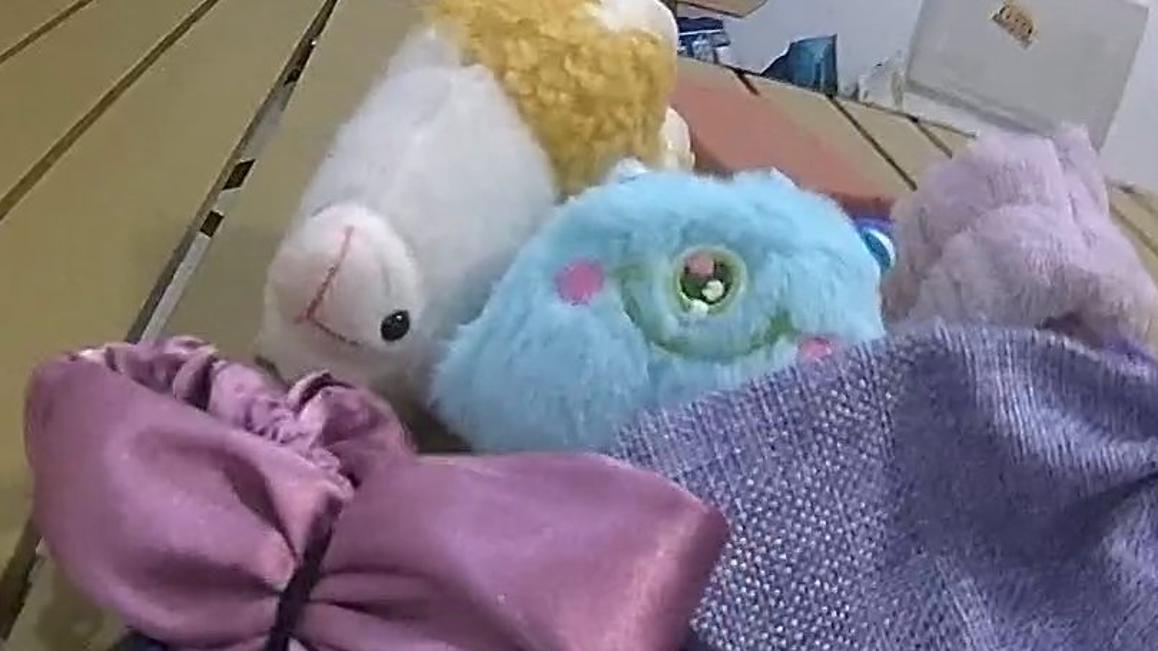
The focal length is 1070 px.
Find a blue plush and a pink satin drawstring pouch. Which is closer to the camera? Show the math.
Blue plush: at (669, 302), depth: about 18.3 cm
Pink satin drawstring pouch: at (425, 603), depth: about 12.1 cm
Comparison: 12.1 < 18.3
Closer: pink satin drawstring pouch
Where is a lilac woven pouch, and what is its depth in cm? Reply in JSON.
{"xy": [969, 502], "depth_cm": 16.2}
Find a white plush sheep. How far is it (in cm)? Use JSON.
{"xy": [454, 173], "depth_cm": 20.9}
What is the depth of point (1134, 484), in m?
0.151
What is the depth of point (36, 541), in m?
0.187
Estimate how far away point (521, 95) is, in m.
0.213
